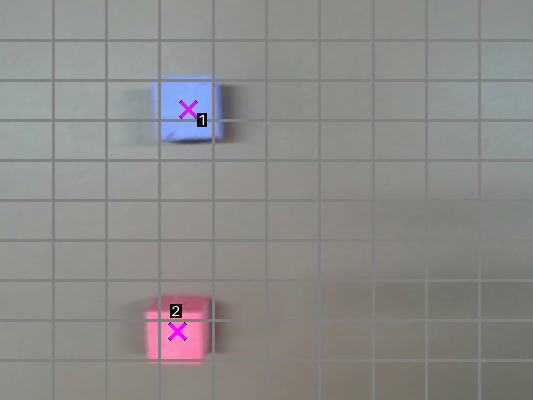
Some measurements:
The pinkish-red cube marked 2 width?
6.7cm
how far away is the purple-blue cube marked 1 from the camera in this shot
50.4cm
